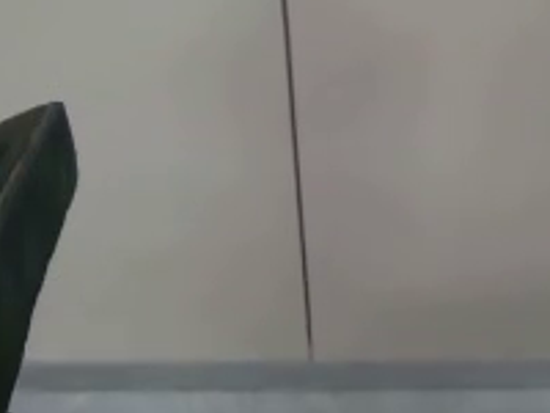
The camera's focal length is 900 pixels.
Input: 96cm — is the spot at pixel (375, 59) closer than that to the camera? Write 1 for yes and 0 for no.
Output: 1
Input: The spot at pixel (405, 136) is how far from the camera? Report lengths in centimetres.
Output: approx. 63.2cm
Input: Depth to the spot at pixel (202, 6), please. Report lengths in centimetres.
Output: approx. 57.5cm
Input: From where this photo was taken, how far away is the spot at pixel (158, 50)? Report lengths in centimetres.
Output: approx. 59.9cm
